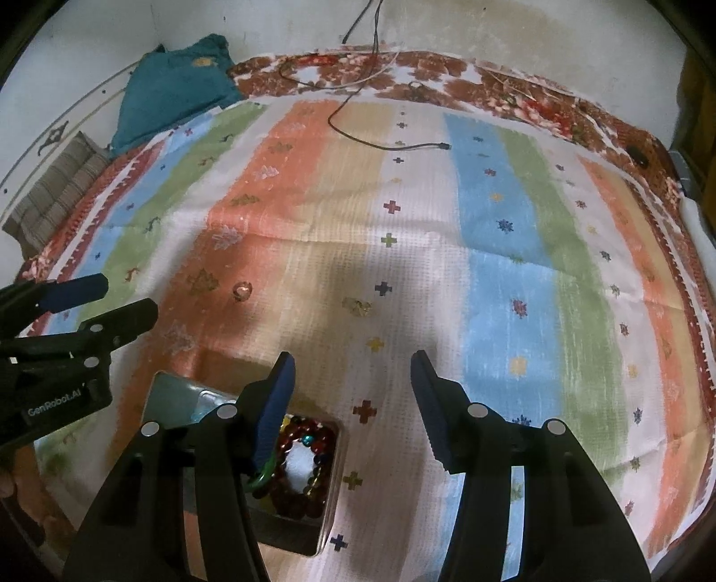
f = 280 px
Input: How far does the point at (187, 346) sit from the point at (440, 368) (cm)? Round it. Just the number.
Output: 23
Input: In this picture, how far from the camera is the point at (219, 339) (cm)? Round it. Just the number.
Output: 23
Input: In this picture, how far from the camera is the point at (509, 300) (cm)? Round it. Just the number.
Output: 24
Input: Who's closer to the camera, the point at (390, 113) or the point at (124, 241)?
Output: point at (124, 241)
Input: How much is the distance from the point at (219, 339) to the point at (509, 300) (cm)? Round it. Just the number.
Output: 28
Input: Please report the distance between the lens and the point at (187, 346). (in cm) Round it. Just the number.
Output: 22
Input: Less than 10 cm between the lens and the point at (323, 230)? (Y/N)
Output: N.
